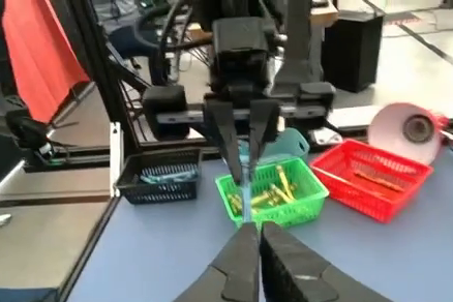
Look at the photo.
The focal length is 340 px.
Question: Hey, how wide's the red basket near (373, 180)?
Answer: 6.1 inches

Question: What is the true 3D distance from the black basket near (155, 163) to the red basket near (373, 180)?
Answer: 16.4 inches

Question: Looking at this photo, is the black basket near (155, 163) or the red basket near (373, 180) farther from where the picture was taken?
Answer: the black basket

